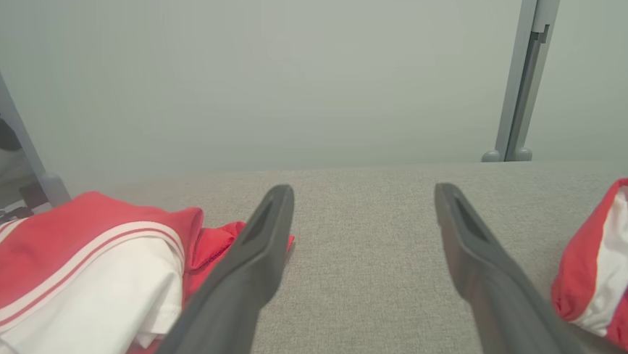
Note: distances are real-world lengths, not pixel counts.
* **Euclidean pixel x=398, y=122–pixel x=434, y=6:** 22.9cm
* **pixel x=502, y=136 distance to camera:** 72.2cm
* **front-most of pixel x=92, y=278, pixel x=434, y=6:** Pixel x=92, y=278
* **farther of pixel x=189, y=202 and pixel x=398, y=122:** Pixel x=398, y=122
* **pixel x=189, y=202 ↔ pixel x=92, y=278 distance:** 19.0cm
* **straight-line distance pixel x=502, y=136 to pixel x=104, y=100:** 79.7cm
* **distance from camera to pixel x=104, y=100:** 72.1cm
